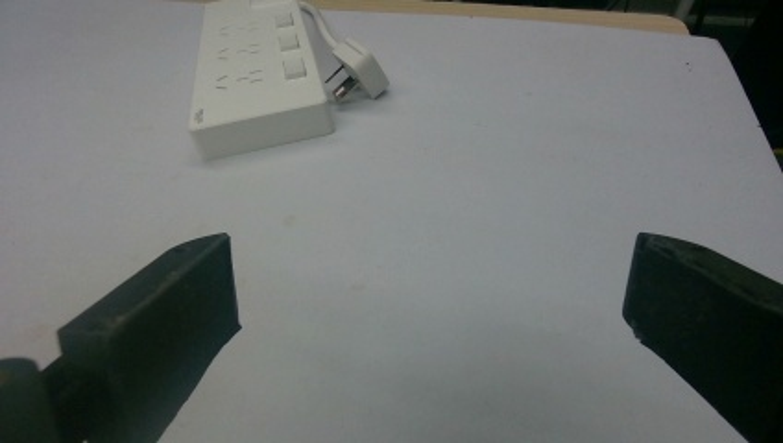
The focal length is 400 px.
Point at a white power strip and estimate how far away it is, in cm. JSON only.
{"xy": [259, 107], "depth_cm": 24.7}
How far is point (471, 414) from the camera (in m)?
0.143
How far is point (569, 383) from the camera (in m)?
0.148
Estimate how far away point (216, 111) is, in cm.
24.9
